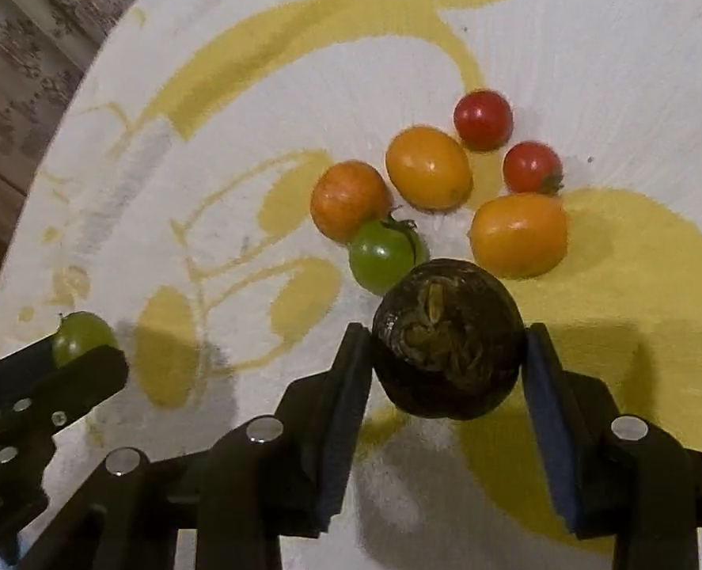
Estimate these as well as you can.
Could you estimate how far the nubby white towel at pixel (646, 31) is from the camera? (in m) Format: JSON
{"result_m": 0.198}
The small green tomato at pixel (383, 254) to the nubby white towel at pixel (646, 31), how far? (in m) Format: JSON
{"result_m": 0.186}
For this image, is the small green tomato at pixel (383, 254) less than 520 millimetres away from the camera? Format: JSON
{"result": true}
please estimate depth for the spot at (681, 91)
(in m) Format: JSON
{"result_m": 0.183}
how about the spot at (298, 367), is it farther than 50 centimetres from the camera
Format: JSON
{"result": false}
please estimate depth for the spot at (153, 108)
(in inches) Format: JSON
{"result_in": 13.9}
